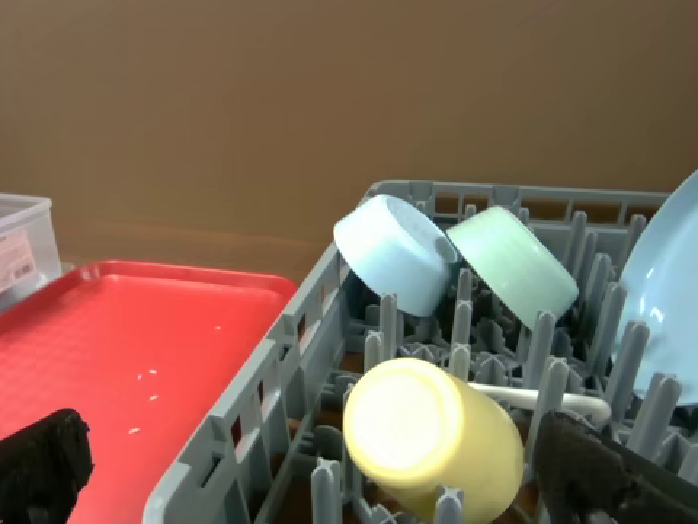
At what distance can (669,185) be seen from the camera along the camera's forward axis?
0.53m

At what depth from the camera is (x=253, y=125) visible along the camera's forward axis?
2.031 feet

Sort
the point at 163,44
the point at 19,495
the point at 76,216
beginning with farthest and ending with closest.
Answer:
the point at 76,216 > the point at 163,44 > the point at 19,495

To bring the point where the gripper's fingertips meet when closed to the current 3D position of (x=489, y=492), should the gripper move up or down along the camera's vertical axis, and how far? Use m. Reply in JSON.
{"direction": "down", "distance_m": 0.067}

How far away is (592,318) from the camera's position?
0.42 meters

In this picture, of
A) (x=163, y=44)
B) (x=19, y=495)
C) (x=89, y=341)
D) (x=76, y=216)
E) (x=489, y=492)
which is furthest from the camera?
(x=76, y=216)

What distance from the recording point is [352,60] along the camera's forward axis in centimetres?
55.4

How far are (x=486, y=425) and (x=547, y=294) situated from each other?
0.17 metres

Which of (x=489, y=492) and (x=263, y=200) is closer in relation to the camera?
(x=489, y=492)

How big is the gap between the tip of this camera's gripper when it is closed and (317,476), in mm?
124

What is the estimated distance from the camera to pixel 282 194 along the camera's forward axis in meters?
0.65

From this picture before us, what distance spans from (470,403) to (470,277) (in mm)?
174

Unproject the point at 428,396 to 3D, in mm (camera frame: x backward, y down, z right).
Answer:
(-212, 59, 35)

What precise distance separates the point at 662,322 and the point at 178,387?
380 mm

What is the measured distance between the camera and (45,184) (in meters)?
0.76

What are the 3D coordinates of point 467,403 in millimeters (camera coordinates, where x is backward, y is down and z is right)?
(-212, 62, 52)

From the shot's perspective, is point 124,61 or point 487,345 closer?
point 487,345

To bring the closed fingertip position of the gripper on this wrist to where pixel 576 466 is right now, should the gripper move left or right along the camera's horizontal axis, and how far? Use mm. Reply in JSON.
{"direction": "right", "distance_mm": 47}

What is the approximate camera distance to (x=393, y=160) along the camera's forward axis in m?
0.59

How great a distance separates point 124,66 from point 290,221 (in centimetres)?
31.6

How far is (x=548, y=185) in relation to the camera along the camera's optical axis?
1.844ft

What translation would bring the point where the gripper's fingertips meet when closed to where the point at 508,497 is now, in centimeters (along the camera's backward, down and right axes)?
(-12.6, 7.3, 8.0)

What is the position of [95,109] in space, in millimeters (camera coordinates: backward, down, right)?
(-671, -227, -378)

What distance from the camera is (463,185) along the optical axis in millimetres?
563

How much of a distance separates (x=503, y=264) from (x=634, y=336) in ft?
0.31

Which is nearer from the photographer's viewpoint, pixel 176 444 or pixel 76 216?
pixel 176 444

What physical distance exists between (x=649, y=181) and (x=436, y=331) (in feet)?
1.01
